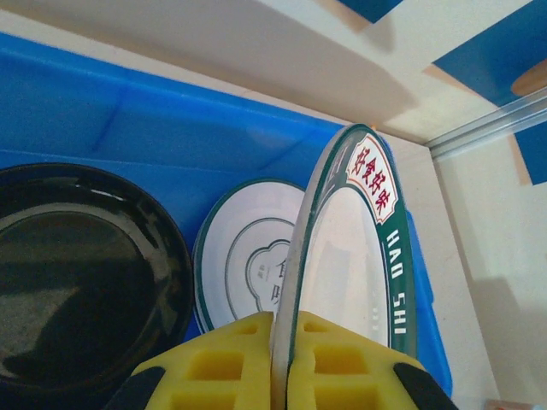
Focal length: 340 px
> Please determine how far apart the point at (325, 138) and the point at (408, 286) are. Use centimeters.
14.1 cm.
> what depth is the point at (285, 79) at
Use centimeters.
39.4 cm.
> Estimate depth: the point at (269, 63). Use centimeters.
36.1 cm.
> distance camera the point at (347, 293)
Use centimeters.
16.5 cm.
